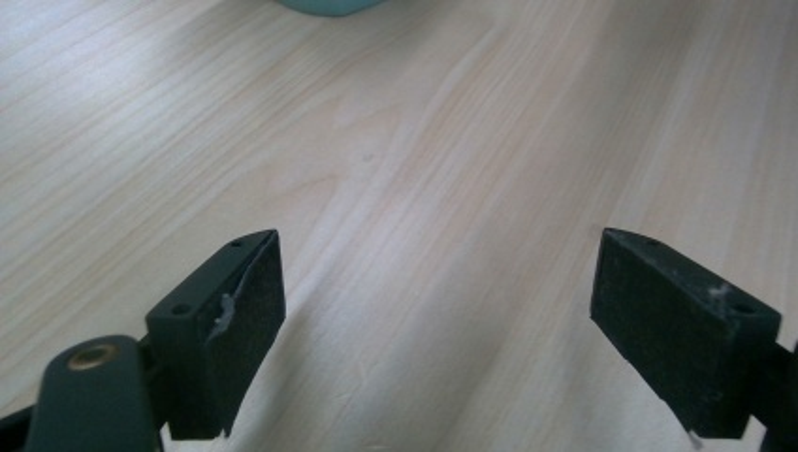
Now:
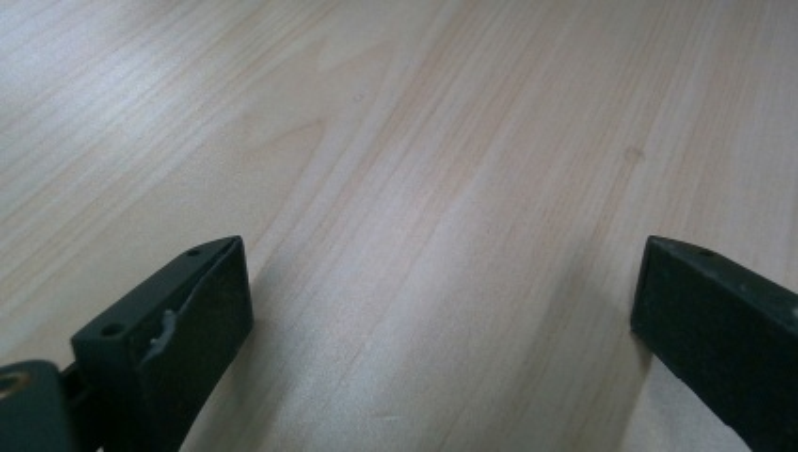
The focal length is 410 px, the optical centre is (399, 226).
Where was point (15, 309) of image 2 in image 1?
[59, 330]
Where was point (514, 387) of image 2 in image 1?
[481, 426]
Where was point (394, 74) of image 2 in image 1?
[400, 137]
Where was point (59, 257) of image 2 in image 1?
[97, 284]
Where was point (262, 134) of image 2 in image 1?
[282, 184]
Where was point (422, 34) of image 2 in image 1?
[427, 101]
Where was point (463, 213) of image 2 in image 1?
[451, 273]
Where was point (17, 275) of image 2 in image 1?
[60, 298]
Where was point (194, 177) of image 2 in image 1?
[220, 220]
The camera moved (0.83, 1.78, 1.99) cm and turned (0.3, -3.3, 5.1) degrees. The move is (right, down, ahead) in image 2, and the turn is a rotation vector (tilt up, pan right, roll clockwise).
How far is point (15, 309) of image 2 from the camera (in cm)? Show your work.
Same point in image 1: (59, 330)
Lens distortion: small
Corrected for the turn = (59, 330) rotated by (-0.3, 3.3, -5.1) degrees = (107, 355)
Disparity in x = 107 − 15 = 92 px
Pixels from centre = 107 − 399 = -292 px
Depth = (focal length × move right − pixels from centre × move ahead) / disparity = (410 × 0.83 − (-292) × 1.99) / 92 = (340.3 − (-581.08)) / 92 = 921.38 / 92 = 10.0 cm
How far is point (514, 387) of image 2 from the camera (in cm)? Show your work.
Same point in image 1: (481, 426)
Lens distortion: small
Corrected for the turn = (481, 426) rotated by (-0.3, 3.3, -5.1) degrees = (524, 422)
Disparity in y = 422 − 387 = 35 px
Pixels from centre = 422 − 226 = 196 px
Depth = (focal length × move down − pixels from centre × move ahead) / disparity = (410 × 1.78 − 196 × 1.99) / 35 = (729.8 − 390.04) / 35 = 339.76 / 35 = 9.7 cm
